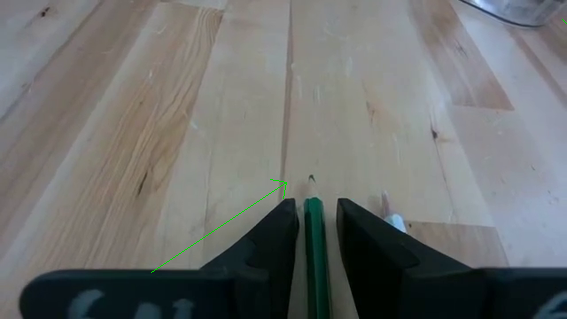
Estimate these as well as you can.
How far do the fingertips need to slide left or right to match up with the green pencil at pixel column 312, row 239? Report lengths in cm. Left: 0.4 cm.
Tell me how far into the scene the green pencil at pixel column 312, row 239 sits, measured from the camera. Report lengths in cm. 7.1 cm.
